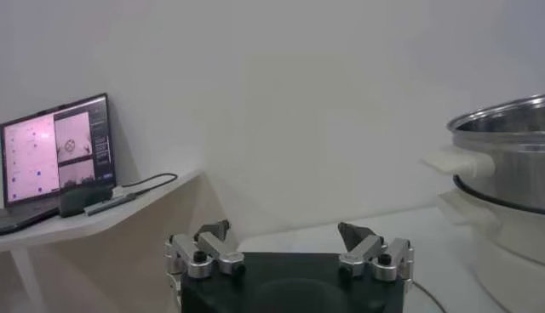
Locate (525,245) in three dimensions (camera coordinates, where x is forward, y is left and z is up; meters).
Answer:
(0.272, -0.247, -0.086)

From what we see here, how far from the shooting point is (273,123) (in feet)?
2.218

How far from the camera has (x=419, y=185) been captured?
63.4cm

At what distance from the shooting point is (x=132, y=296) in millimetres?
852

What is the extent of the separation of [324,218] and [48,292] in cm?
95.2

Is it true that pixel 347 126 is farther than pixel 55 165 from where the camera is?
No

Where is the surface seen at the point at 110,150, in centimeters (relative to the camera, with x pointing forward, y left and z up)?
(72.5, 42.6, 1.7)

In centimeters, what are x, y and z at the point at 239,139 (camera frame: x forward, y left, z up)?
(69.8, 8.5, 4.4)

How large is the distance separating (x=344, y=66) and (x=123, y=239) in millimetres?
773

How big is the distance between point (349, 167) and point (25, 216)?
2.182 ft

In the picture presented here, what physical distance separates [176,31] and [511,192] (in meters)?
0.719

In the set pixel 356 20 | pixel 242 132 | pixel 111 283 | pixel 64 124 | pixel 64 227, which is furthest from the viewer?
pixel 111 283

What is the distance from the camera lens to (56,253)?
2.894ft

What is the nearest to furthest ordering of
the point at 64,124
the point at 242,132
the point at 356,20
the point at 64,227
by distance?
the point at 64,227
the point at 356,20
the point at 242,132
the point at 64,124

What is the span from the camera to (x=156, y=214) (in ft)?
2.559

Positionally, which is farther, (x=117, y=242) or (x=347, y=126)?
(x=117, y=242)

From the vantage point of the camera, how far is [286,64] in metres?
0.649

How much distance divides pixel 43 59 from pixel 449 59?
3.390ft

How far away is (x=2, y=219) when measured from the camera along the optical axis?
555mm

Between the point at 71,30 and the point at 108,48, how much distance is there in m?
0.124

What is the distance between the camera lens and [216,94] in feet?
2.271

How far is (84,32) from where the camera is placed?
738 millimetres

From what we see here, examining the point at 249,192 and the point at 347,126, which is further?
the point at 249,192
